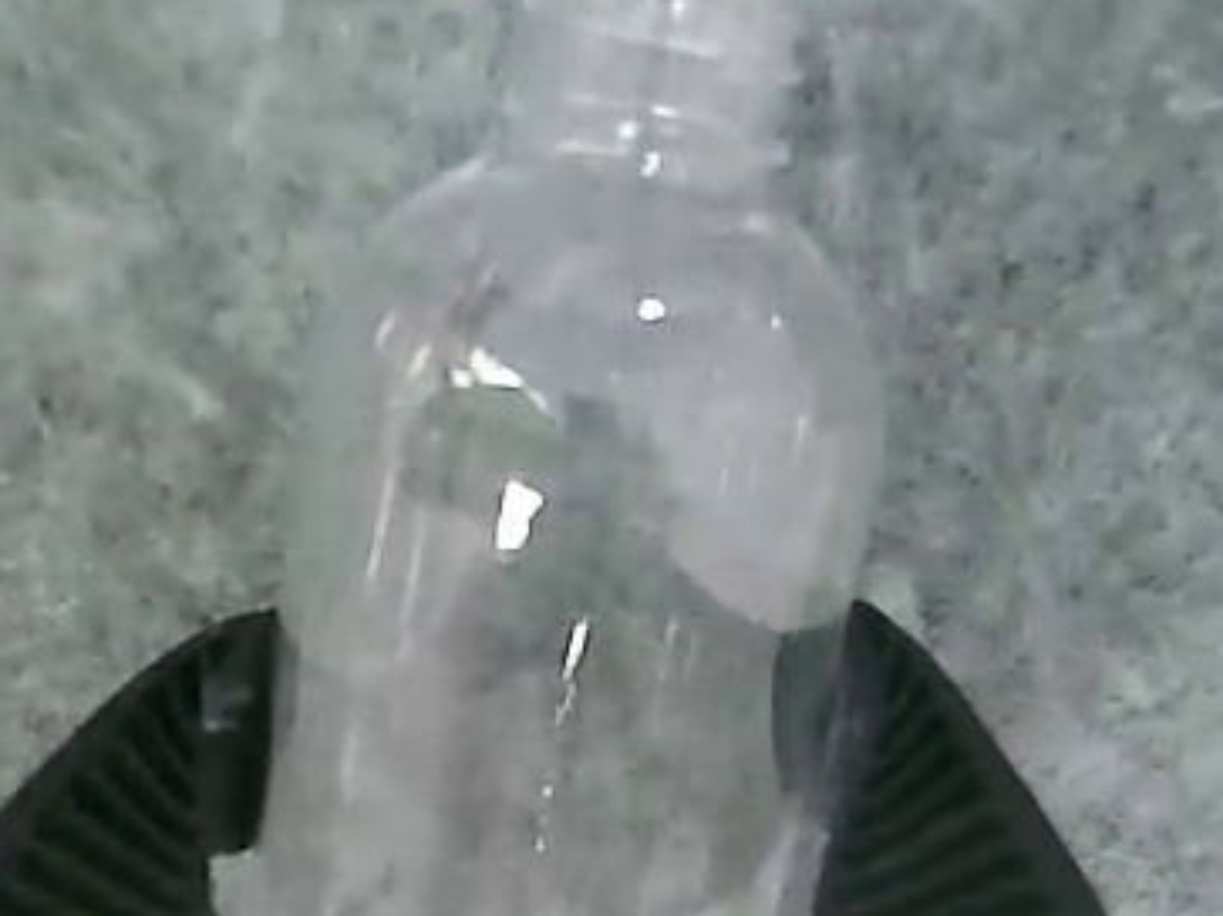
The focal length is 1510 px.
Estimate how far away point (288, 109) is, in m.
0.120
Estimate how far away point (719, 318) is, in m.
0.120
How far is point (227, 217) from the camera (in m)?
0.122
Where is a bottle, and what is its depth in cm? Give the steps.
Position in the image: (591, 479)
Edges: (288, 559), (838, 642)
Size in the image = √((838 − 288)² + (642 − 559)²) = 556 px
Actual size ≈ 4.7 cm
Distance = focal length × actual size / size in the image = 1510 × 4.7 / 556 = 12.8 cm
